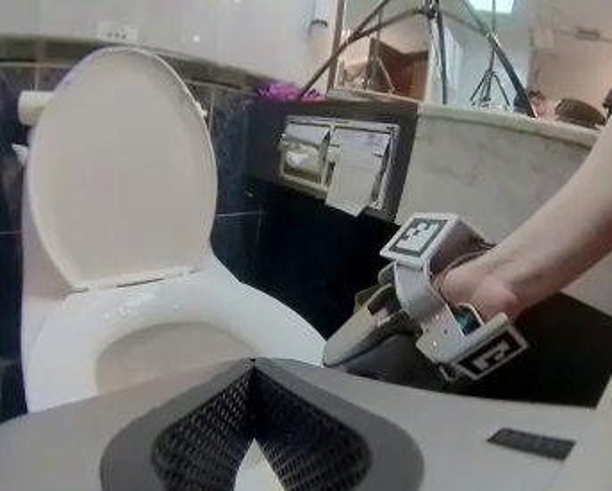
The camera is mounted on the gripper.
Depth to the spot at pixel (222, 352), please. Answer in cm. approx. 42.7 cm
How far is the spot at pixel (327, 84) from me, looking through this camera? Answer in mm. approx. 935 mm
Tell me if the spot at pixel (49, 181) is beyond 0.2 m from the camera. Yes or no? yes
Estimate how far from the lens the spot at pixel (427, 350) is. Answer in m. approx. 0.209 m
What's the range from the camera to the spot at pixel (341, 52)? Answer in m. approx. 0.582 m
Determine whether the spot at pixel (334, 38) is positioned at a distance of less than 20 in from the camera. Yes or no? no
